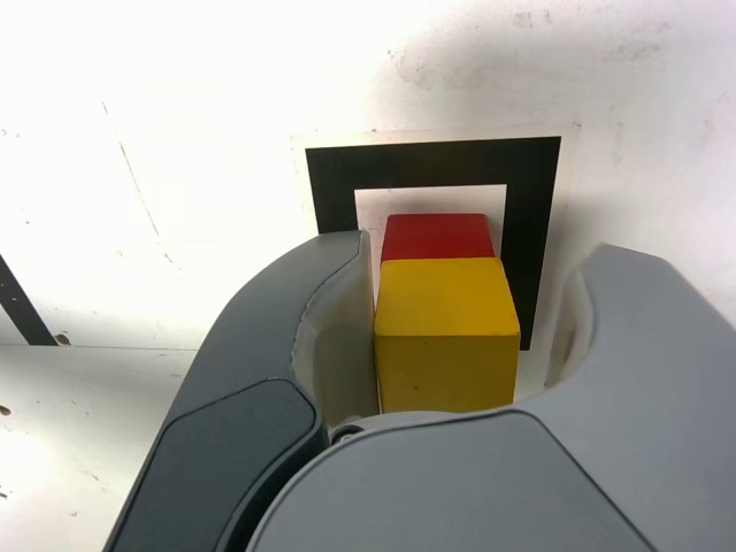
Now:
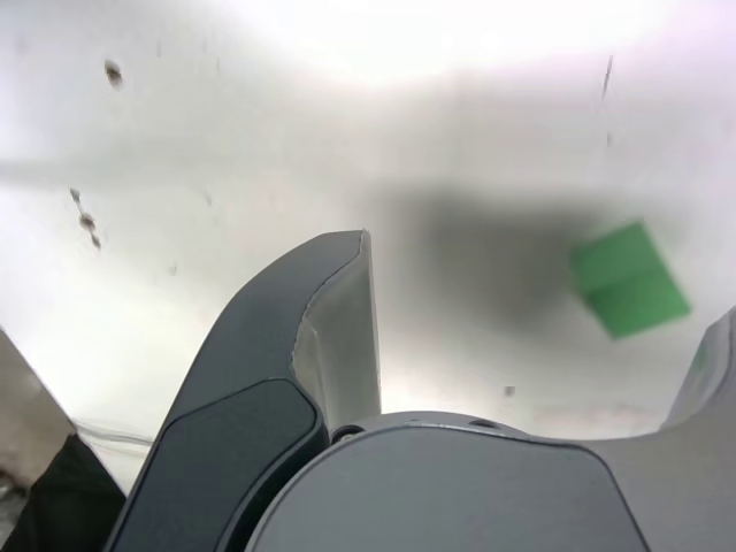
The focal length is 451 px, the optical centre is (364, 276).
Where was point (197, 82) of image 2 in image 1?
[72, 419]
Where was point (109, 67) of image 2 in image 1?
[0, 406]
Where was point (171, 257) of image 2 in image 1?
[71, 506]
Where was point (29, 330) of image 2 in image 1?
out of view
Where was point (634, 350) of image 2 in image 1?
out of view
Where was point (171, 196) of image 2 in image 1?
[64, 474]
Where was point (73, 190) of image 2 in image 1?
out of view
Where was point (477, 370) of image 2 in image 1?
out of view
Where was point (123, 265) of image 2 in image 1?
[29, 509]
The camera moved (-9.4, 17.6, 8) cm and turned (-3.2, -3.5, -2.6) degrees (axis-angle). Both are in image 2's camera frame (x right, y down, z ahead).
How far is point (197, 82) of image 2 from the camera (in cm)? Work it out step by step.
Match in image 1: (72, 419)
Lens distortion: small
Without the rotation = (72, 419) rotated by (3.2, 3.5, 2.6) degrees = (108, 375)
Parallax in y = 375 − 82 = 293 px
Pixels from centre = 375 − 276 = 99 px
Depth = (focal length × move down − pixels from centre × move ahead) / parallax = (451 × 17.6 − 99 × 8) / 293 = (7937.6 − 792) / 293 = 7145.6 / 293 = 24.4 cm
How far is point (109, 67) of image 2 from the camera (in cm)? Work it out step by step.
Match in image 1: (0, 406)
Lens distortion: small
Without the rotation = (0, 406) rotated by (3.2, 3.5, 2.6) degrees = (43, 359)
Parallax in y = 359 − 67 = 292 px
Pixels from centre = 359 − 276 = 83 px
Depth = (focal length × move down − pixels from centre × move ahead) / parallax = (451 × 17.6 − 83 × 8) / 292 = (7937.6 − 664) / 292 = 7273.6 / 292 = 24.9 cm
